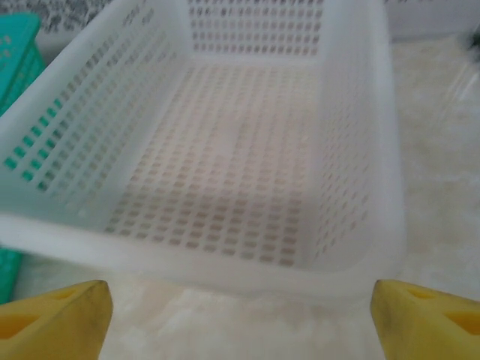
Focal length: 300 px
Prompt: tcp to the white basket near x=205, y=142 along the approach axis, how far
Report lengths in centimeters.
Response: 23 cm

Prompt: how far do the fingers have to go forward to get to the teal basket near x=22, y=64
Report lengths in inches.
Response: 9 in

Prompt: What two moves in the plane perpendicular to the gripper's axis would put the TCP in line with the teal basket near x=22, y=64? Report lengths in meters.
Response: left: 0.20 m; up: 0.05 m

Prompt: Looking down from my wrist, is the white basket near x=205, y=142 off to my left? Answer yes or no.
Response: yes

